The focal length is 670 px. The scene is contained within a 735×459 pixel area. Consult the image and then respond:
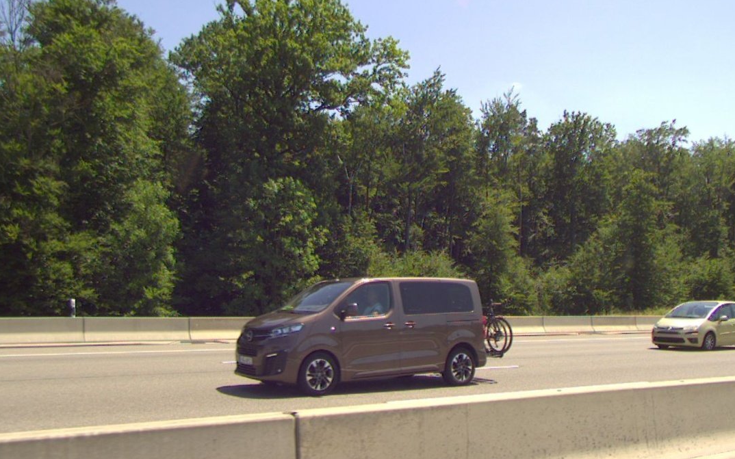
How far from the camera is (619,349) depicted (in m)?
19.7

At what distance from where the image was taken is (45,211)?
36.2 metres

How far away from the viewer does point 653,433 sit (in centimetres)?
545

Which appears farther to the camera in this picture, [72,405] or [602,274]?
[602,274]

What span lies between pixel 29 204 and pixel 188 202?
21.6 meters

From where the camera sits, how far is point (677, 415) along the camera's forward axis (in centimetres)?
563

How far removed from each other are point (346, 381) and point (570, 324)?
5086 mm

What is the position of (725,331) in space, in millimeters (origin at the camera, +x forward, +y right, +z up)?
(23520, 12202, -3392)

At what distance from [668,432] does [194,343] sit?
15917mm

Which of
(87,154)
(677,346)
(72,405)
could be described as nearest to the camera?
(72,405)

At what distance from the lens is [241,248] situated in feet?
146

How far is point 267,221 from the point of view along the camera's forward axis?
53341 millimetres

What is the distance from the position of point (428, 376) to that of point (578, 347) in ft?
30.6

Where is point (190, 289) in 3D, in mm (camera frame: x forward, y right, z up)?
(48457, -12951, -4203)

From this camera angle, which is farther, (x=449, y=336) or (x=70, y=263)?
(x=70, y=263)

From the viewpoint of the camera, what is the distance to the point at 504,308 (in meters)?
12.8

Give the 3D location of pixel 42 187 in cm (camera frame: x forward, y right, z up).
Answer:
(3881, -1899, 239)

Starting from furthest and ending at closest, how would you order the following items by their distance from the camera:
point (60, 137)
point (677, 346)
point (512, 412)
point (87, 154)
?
point (87, 154) > point (60, 137) > point (677, 346) > point (512, 412)

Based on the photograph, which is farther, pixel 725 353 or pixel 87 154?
pixel 87 154

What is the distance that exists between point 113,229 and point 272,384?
37192mm

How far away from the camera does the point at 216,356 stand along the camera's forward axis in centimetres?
1557

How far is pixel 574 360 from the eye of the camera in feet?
52.8

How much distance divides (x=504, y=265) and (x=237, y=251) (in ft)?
113
